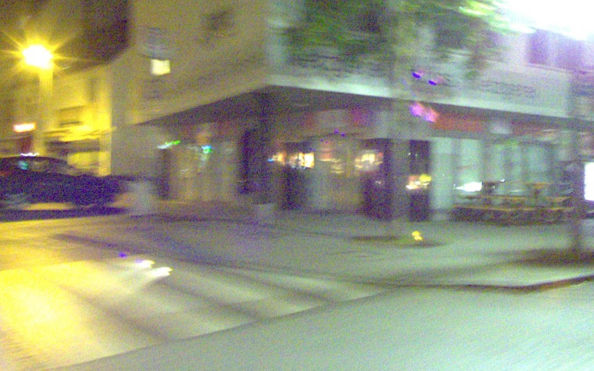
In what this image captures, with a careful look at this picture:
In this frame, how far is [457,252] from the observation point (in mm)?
9222

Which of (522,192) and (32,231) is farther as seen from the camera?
(522,192)

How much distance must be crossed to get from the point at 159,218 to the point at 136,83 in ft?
28.5

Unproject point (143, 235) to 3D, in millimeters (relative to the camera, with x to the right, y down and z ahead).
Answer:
(-2824, 892, 10345)

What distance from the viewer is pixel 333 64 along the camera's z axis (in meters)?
13.3

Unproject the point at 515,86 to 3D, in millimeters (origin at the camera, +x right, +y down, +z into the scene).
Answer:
(6425, -2818, 16727)

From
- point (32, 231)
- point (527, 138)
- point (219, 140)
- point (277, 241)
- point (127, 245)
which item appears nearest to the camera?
point (127, 245)

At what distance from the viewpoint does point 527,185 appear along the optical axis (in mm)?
19074

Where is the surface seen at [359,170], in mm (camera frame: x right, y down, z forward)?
(1782, -427, 16272)

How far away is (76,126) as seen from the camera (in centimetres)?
2791

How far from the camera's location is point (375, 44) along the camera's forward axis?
11.5 meters

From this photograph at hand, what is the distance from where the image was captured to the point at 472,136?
1741 centimetres

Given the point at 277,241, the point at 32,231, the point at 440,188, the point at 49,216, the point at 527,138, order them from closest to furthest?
the point at 277,241, the point at 32,231, the point at 49,216, the point at 440,188, the point at 527,138

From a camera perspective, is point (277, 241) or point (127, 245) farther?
point (277, 241)

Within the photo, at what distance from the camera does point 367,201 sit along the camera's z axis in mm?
15445

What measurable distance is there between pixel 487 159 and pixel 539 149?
3133 millimetres

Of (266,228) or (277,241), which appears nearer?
(277,241)

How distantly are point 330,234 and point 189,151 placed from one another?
11.3 meters

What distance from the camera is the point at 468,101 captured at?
1571 centimetres

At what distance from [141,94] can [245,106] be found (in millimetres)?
6113

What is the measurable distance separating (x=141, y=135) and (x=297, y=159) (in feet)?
41.9

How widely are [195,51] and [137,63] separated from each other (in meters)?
6.11

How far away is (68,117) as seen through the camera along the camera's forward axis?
2863 cm
